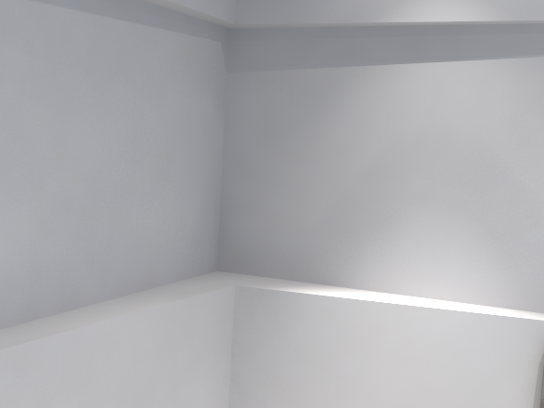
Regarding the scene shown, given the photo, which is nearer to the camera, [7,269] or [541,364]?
[7,269]

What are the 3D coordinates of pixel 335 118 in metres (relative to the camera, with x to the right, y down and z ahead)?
(0.27, -0.36, 3.53)

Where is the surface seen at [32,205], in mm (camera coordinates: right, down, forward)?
(-750, 6, 2542)

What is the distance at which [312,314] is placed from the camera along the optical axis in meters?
3.36

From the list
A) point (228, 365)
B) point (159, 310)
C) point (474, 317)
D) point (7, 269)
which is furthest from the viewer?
point (228, 365)

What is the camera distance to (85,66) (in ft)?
9.00

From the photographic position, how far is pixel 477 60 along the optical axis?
329cm

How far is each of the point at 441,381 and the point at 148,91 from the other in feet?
5.21

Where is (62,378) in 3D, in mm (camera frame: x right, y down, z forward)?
(-641, 535, 2476)

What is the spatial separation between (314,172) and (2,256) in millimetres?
1545

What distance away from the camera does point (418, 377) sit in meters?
3.25

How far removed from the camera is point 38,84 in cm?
252

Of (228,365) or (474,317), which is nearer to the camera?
(474,317)

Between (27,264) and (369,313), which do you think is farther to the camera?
(369,313)

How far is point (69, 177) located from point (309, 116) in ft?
4.07

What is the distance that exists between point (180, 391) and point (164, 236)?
63 cm

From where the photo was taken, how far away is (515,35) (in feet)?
10.6

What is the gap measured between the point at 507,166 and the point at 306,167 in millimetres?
828

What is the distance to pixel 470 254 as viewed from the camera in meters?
3.34

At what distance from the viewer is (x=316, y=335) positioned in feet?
11.0

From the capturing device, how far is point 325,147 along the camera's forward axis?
355 centimetres

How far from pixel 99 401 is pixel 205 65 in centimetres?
154

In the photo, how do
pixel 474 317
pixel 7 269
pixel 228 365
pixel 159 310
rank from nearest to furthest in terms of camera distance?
1. pixel 7 269
2. pixel 159 310
3. pixel 474 317
4. pixel 228 365
